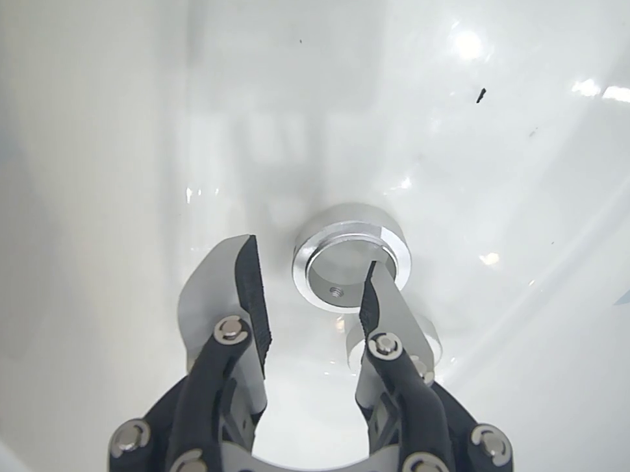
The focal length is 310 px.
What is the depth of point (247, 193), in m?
0.122
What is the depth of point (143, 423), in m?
0.071
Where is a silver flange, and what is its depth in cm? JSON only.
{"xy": [336, 247], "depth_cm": 13.5}
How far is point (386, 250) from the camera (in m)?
0.127
